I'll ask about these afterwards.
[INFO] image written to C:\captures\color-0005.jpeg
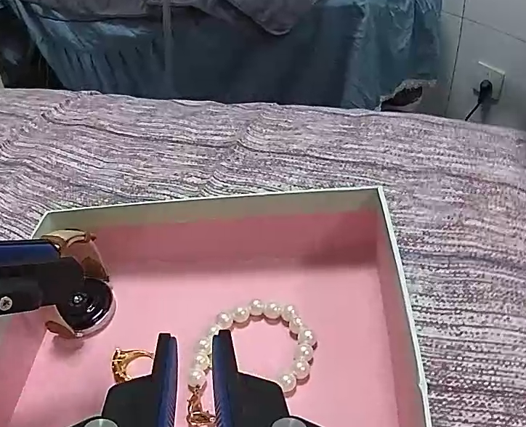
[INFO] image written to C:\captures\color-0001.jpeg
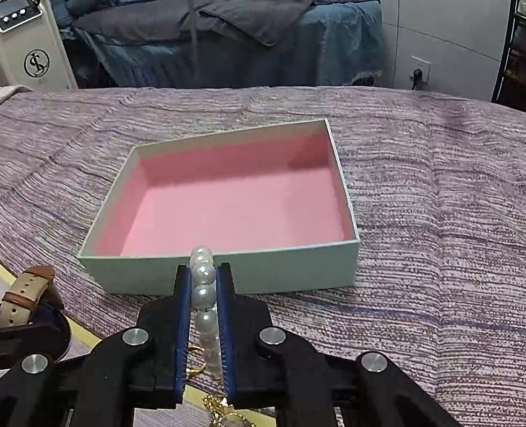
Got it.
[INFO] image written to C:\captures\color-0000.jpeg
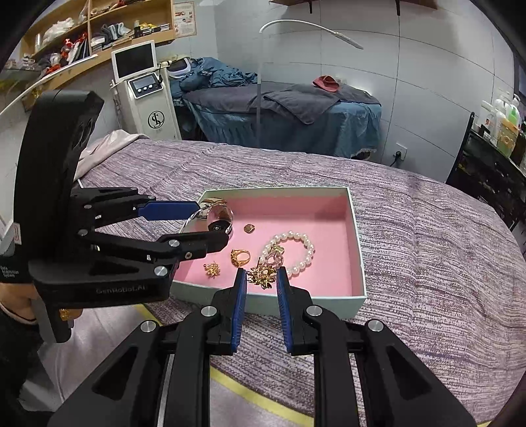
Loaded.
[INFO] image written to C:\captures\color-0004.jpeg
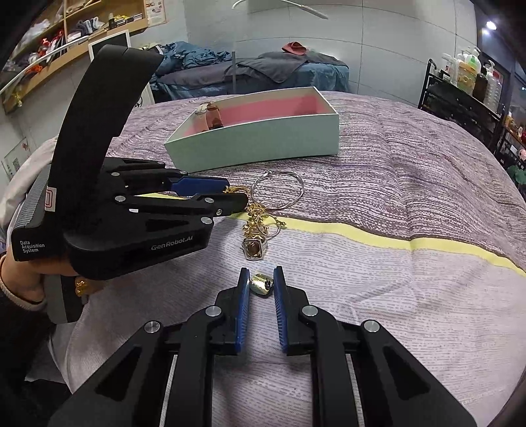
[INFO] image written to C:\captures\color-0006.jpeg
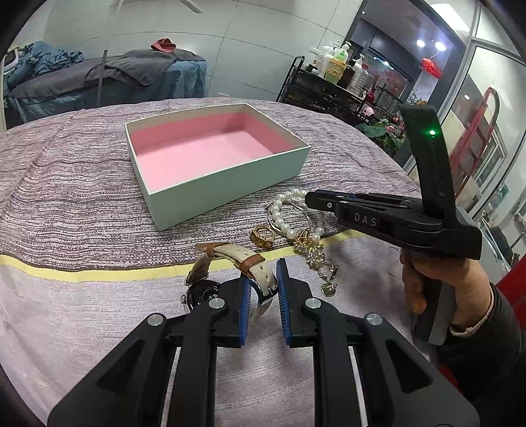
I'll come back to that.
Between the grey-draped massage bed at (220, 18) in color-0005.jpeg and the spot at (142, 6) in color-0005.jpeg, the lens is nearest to the grey-draped massage bed at (220, 18) in color-0005.jpeg.
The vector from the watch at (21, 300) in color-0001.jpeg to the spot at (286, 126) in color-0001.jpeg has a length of 255 mm.
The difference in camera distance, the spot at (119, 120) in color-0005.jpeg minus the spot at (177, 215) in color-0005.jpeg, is 181 mm.
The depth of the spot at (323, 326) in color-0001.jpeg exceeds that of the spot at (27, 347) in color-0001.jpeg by 98 mm.
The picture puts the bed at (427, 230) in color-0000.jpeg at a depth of 215 mm.
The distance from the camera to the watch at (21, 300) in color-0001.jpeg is 122 mm.
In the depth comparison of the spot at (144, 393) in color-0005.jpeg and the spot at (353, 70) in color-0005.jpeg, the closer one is the spot at (144, 393) in color-0005.jpeg.
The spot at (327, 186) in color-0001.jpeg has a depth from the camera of 300 mm.
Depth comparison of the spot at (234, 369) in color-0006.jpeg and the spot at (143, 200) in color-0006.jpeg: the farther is the spot at (143, 200) in color-0006.jpeg.
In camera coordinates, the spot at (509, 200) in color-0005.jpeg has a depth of 279 mm.
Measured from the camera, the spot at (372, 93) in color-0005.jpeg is 848 mm away.
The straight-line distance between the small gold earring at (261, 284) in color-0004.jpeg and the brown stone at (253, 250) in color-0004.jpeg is 29 mm.
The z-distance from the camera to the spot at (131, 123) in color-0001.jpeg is 441 mm.
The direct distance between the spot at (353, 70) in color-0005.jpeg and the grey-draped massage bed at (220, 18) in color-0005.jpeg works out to 266 mm.
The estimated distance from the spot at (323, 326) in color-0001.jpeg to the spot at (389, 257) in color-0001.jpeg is 73 mm.
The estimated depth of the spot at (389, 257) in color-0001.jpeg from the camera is 234 mm.
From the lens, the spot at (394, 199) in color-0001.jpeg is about 271 mm away.
